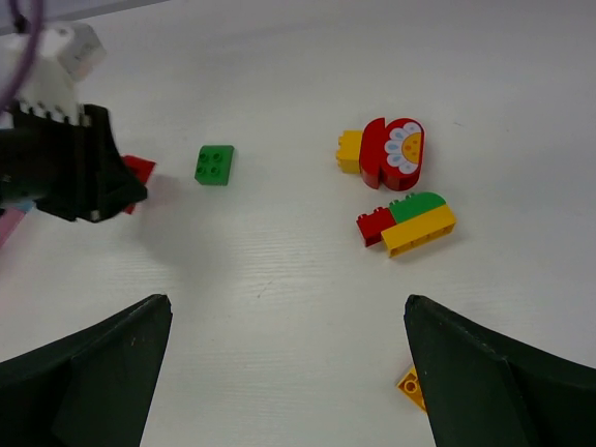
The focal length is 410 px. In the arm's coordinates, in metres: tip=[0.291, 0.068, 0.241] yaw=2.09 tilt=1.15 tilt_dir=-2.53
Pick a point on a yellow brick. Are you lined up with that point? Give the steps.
Yellow brick: pixel (431, 225)
Spot straight below the gripper: (345, 341)
Offset right in the picture ≈ 0.083 m
Offset up in the picture ≈ 0.097 m
Picture right, in the arm's axes = (cos(yaw), sin(yaw)) = (cos(2.09), sin(2.09)) = (-0.496, 0.868)
Picture up, in the arm's axes = (-sin(yaw), cos(yaw)) = (-0.868, -0.496)
Move = offset right * picture right + offset up * picture up = 0.083 * (-0.496, 0.868) + 0.097 * (-0.868, -0.496) = (-0.125, 0.024) m
New position = tip + move = (0.291, 0.068) + (-0.125, 0.024) = (0.166, 0.092) m
Distance to move = sqrt((-0.125)^2 + 0.024^2) = 0.127 m
Lined up (within 0.02 m)? 0.127 >= 0.02, so no
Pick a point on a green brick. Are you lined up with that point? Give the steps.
Green brick: pixel (213, 165)
Spot straight below the gripper: (345, 341)
Offset right in the picture ≈ -0.131 m
Offset up in the picture ≈ 0.188 m
Picture right, in the arm's axes = (cos(yaw), sin(yaw)) = (cos(2.09), sin(2.09)) = (-0.496, 0.868)
Picture up, in the arm's axes = (-sin(yaw), cos(yaw)) = (-0.868, -0.496)
Move = offset right * picture right + offset up * picture up = -0.131 * (-0.496, 0.868) + 0.188 * (-0.868, -0.496) = (-0.098, -0.207) m
New position = tip + move = (0.291, 0.068) + (-0.098, -0.207) = (0.193, -0.139) m
Distance to move = sqrt((-0.098)^2 + (-0.207)^2) = 0.229 m
Lined up (within 0.02 m)? 0.229 >= 0.02, so no
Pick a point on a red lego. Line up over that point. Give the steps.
Red lego: pixel (375, 222)
Spot straight below the gripper: (345, 341)
Offset right in the picture ≈ 0.034 m
Offset up in the picture ≈ 0.102 m
Picture right, in the arm's axes = (cos(yaw), sin(yaw)) = (cos(2.09), sin(2.09)) = (-0.496, 0.868)
Picture up, in the arm's axes = (-sin(yaw), cos(yaw)) = (-0.868, -0.496)
Move = offset right * picture right + offset up * picture up = 0.034 * (-0.496, 0.868) + 0.102 * (-0.868, -0.496) = (-0.105, -0.021) m
New position = tip + move = (0.291, 0.068) + (-0.105, -0.021) = (0.186, 0.047) m
Distance to move = sqrt((-0.105)^2 + (-0.021)^2) = 0.107 m
Lined up before the move (within 0.02 m)? 0.107 >= 0.02, so no
